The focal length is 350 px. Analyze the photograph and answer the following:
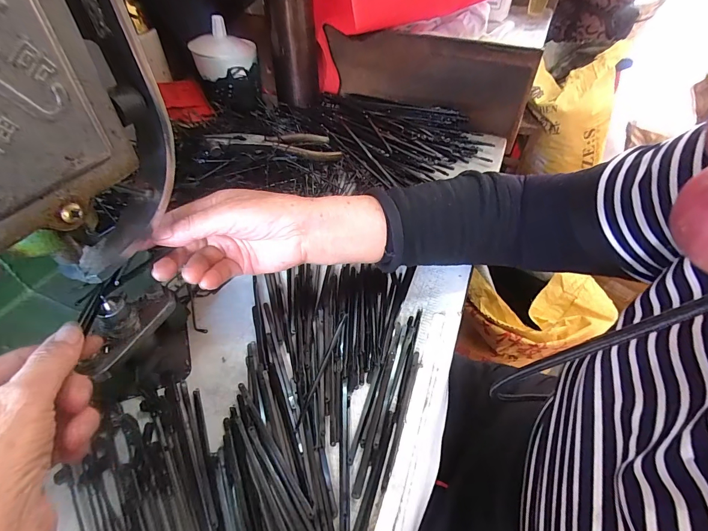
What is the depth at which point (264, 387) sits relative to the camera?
255 millimetres

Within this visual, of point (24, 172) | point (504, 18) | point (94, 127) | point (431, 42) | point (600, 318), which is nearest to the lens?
point (24, 172)

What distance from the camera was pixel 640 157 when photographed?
23.4cm

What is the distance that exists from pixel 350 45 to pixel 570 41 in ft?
5.124

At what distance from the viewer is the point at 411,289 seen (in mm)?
328

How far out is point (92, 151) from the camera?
0.166 meters

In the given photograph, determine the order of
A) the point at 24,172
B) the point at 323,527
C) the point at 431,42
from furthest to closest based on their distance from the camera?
1. the point at 431,42
2. the point at 323,527
3. the point at 24,172

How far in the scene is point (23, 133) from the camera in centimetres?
13.9

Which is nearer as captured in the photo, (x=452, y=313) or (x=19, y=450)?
(x=19, y=450)

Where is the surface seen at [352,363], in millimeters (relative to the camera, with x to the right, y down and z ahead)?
(-1, 74, 269)

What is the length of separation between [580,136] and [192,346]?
1589 mm

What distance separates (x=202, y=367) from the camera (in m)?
0.272

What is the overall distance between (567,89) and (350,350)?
151.4cm

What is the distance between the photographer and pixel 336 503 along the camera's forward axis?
213 millimetres

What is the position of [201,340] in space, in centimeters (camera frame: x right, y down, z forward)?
(-12.4, 6.1, 28.9)

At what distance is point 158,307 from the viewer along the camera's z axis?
26.8cm

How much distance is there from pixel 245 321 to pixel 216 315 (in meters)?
0.028

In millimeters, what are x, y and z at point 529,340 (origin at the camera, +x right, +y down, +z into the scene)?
(301, 130, 610)

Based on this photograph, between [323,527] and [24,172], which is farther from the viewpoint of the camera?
[323,527]

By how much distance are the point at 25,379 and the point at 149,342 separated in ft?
0.333

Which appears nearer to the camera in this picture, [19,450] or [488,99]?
[19,450]

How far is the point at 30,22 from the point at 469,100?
1.761 feet

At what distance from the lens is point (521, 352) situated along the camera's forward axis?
62.8 centimetres
